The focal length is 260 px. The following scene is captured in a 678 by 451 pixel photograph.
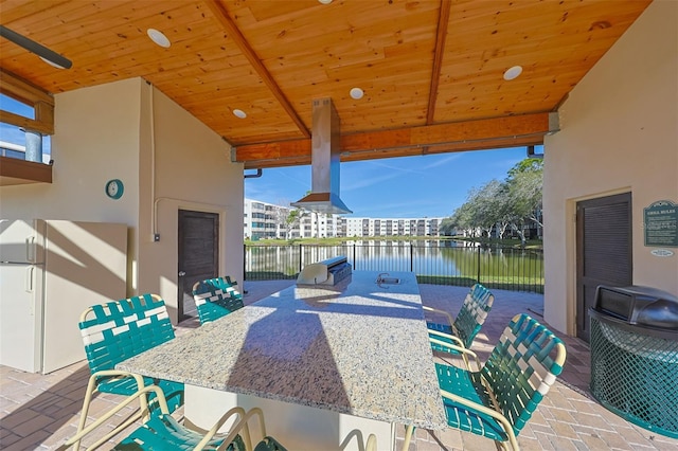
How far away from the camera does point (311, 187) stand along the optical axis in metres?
3.43

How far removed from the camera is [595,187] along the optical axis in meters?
2.79

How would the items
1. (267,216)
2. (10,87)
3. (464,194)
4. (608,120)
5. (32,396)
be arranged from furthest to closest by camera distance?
(267,216), (464,194), (10,87), (608,120), (32,396)

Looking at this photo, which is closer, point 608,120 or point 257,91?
point 608,120

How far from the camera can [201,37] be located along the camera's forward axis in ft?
8.51

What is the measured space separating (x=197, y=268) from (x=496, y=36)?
484cm

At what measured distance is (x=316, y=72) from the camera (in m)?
2.99

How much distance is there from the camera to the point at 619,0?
6.95 feet

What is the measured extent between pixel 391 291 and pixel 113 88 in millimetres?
4217

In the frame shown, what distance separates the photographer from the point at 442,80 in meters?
3.02

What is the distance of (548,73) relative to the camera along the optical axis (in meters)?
2.89

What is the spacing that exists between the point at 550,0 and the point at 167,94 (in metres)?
4.31

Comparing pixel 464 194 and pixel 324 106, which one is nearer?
pixel 324 106

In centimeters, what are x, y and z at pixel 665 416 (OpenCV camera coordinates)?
(220, 129, 174)

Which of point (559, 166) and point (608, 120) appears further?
point (559, 166)

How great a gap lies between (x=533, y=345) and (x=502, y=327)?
2.91 metres

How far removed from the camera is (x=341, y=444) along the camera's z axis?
117 centimetres

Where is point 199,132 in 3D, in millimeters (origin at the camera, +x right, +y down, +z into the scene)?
(-2231, -1485, 4141)

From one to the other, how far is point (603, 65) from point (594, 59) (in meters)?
0.11

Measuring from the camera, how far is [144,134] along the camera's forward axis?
10.6 ft

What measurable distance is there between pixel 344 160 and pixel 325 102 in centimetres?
166

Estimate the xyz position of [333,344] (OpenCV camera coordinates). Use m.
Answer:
(-0.03, 0.60, 1.30)

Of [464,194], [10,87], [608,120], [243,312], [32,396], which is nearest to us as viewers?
[243,312]
